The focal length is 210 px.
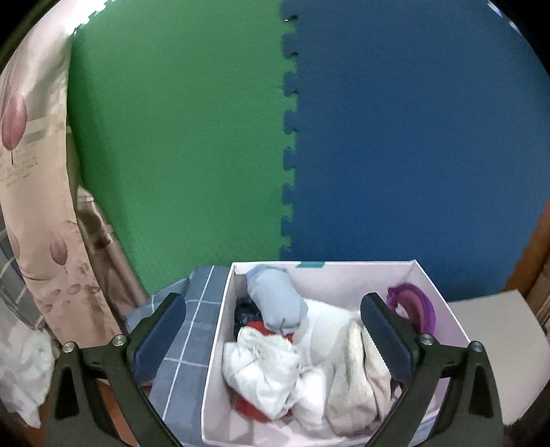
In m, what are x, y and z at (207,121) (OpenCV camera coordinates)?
(-0.131, -0.220, 0.359)

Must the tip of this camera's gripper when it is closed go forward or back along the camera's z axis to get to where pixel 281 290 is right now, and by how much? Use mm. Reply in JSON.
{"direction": "forward", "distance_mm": 104}

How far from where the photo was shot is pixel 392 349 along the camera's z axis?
0.07 meters

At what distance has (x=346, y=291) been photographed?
306 mm

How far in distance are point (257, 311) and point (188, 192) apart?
0.31 m

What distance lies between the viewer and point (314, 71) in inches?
11.03

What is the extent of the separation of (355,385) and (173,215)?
0.49 metres

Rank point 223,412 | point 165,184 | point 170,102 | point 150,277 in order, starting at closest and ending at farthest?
point 223,412
point 170,102
point 165,184
point 150,277

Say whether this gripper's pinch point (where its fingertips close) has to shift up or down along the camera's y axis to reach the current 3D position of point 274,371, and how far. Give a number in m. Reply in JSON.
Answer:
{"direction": "down", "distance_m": 0.081}

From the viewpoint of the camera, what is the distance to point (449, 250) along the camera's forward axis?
425mm

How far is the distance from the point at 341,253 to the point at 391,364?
1.378 ft

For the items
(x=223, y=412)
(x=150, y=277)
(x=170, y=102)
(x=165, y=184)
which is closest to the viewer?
(x=223, y=412)

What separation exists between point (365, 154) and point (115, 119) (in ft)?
1.89

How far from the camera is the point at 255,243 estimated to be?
490 mm

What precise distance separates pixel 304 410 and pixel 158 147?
0.53 m

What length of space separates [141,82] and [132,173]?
228 mm

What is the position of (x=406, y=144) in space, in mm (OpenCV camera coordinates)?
(257, -175, 327)

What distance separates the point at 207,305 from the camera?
0.35 meters

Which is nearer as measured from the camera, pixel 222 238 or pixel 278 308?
pixel 278 308

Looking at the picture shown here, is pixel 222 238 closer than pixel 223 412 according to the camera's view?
No

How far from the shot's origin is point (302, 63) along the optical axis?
0.901ft

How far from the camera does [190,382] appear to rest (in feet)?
0.72

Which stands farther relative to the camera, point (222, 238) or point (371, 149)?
point (222, 238)

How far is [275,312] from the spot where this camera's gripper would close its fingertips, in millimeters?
96

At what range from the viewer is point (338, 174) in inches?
15.21

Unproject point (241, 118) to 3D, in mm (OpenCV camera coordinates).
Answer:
(-61, -216, 352)

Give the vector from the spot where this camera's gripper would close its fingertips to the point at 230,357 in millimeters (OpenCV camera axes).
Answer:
(-42, 85, 48)
